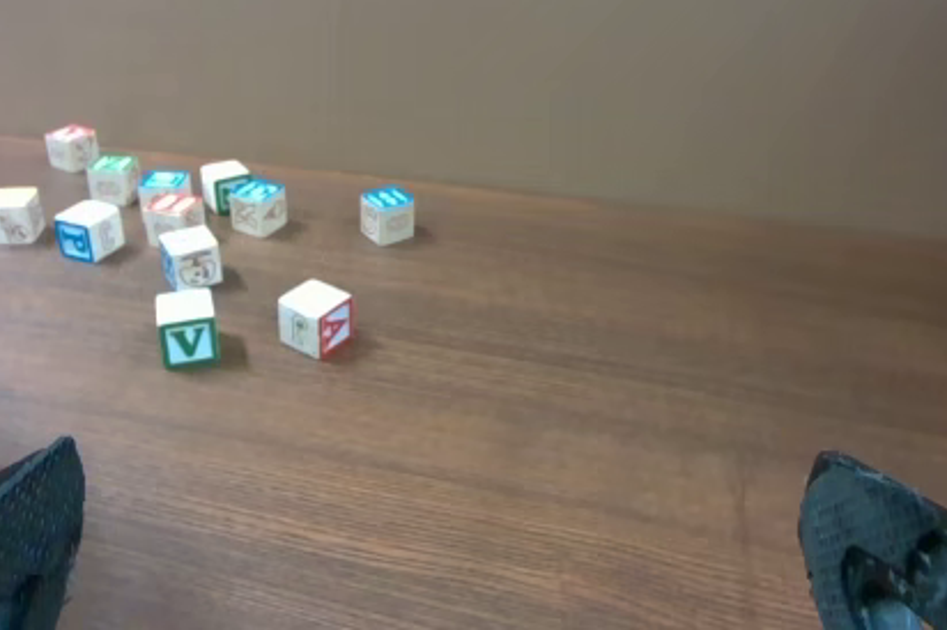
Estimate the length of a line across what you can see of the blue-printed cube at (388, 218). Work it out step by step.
True size ≈ 4.1 cm
Opposite edges: (388, 187), (388, 244)
Size in the image = 244 − 187 = 57 px
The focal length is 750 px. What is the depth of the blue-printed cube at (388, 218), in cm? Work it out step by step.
Depth = focal length × true size ÷ size in the image = 750 × 4.1 ÷ 57 = 53.9 cm
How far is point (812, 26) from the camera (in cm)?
52.2
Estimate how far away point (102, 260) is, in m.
0.493
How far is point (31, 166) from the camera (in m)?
0.623
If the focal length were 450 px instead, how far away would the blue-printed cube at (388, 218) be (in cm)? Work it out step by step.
Depth = focal length × true size ÷ size in the image = 450 × 4.1 ÷ 57 = 32.4 cm
